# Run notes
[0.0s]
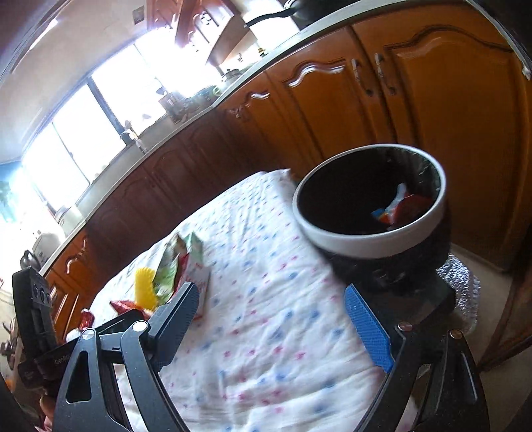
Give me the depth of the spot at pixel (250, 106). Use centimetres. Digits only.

95.8

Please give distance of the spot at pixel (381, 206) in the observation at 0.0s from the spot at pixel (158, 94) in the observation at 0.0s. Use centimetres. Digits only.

207.8

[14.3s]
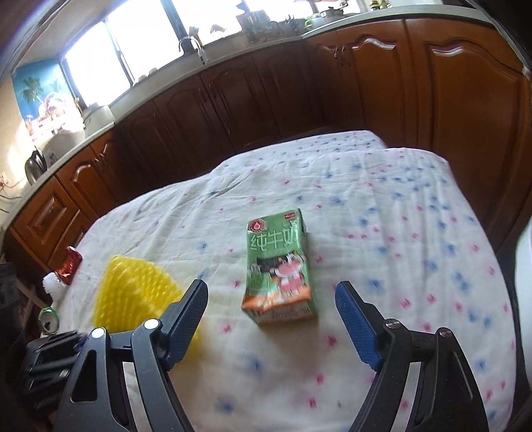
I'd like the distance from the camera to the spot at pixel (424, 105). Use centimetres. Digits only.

42.3

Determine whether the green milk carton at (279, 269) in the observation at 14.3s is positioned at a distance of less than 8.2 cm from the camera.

No

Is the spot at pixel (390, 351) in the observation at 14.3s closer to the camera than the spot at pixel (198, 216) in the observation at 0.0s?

Yes

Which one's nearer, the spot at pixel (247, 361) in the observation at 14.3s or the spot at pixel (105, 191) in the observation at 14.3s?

spot at pixel (247, 361) in the observation at 14.3s

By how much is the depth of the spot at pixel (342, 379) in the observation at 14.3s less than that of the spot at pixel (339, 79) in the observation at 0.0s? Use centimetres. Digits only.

34.6

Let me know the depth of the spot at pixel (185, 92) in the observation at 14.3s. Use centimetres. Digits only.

102.3

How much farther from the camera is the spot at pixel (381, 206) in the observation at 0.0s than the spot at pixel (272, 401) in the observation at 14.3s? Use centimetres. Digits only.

20.3

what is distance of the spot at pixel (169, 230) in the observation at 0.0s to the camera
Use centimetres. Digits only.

155.5

